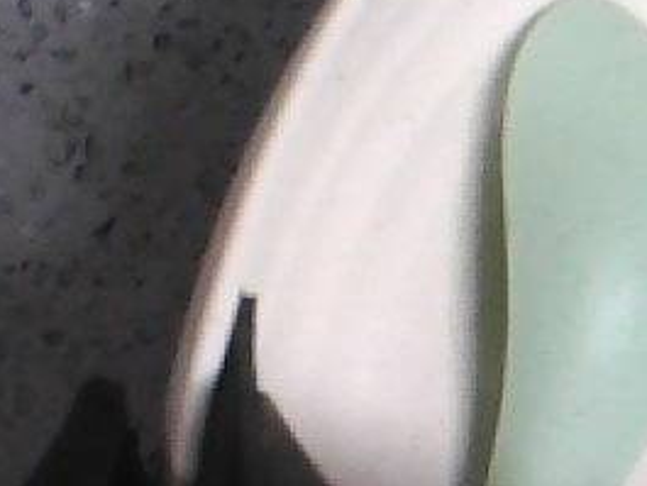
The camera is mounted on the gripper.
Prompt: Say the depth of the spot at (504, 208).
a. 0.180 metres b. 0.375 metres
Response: a

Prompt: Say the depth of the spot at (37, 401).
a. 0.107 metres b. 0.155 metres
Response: b

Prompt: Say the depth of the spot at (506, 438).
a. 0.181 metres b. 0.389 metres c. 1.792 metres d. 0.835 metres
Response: a

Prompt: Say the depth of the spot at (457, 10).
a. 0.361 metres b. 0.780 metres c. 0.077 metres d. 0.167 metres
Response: d

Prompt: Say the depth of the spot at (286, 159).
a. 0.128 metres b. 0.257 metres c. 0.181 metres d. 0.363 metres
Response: a

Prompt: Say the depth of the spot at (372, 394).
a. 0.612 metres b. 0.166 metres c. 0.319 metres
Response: b

